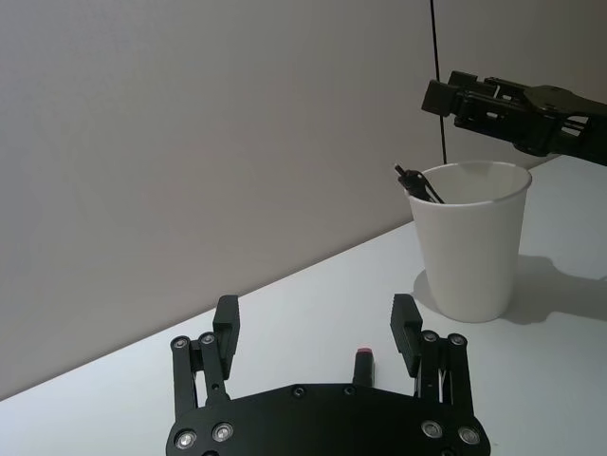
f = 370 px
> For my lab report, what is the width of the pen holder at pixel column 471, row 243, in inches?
2.8 inches or so.
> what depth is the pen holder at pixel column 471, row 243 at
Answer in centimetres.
26.1 centimetres.
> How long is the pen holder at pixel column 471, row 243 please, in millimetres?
I'd guess 132 millimetres.
